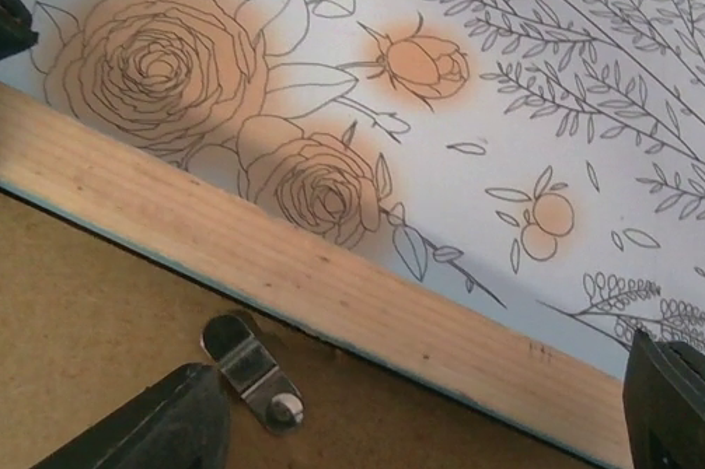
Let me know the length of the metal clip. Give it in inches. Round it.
It's about 1 in long.
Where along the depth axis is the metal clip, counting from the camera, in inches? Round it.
Close to 4 in.
